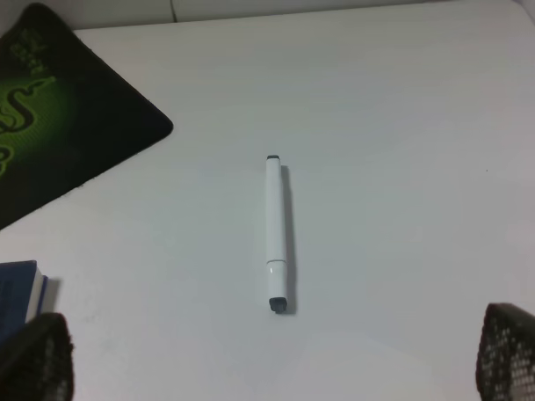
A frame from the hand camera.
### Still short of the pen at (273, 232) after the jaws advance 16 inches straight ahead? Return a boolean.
false

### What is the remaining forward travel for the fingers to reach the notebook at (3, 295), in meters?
Estimated 0.255 meters.

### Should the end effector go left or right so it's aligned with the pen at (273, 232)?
Right, I think.

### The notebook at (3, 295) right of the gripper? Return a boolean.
false

